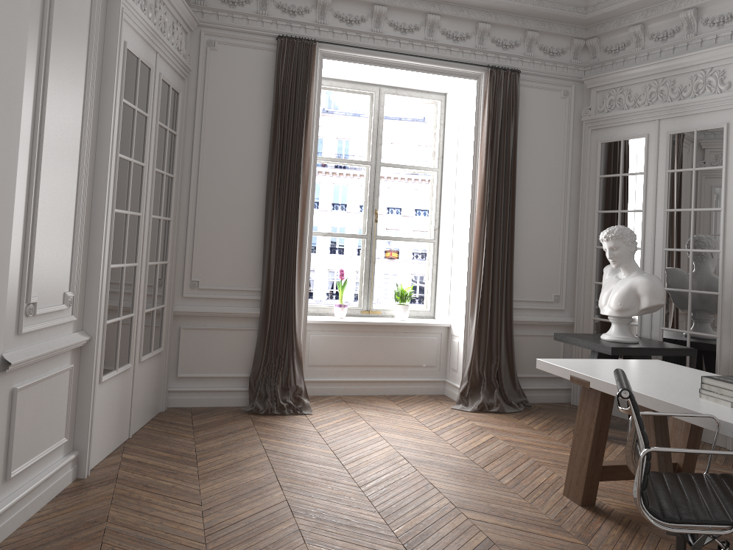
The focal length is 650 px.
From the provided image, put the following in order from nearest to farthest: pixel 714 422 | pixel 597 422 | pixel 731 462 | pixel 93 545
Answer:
pixel 714 422 < pixel 93 545 < pixel 597 422 < pixel 731 462

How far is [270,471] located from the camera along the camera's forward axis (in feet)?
13.1

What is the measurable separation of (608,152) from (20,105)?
4984 millimetres

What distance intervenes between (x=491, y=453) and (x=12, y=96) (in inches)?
143

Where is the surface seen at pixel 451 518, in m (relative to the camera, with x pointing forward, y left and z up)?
(3.47, -0.44, -1.25)

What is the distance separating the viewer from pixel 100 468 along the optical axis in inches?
153

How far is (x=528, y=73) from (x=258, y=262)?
3.13m

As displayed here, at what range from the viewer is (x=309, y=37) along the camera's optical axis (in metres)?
5.50

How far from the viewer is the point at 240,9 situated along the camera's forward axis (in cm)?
531

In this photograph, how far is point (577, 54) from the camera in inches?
246

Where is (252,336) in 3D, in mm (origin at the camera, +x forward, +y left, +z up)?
(5519, 958, -515)

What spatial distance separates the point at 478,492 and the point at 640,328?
105 inches

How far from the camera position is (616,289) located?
5.16 m

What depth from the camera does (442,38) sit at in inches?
230

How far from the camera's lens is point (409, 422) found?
209 inches

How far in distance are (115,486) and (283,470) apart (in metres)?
0.95

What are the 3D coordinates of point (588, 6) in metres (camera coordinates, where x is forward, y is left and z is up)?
(5.91, -2.08, 2.50)

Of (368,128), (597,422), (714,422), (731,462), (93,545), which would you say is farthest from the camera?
(368,128)

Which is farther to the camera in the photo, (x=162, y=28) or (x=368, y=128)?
(x=368, y=128)

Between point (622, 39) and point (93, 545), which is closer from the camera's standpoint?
point (93, 545)

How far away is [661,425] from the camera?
3.66 m

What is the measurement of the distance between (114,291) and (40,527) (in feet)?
4.55
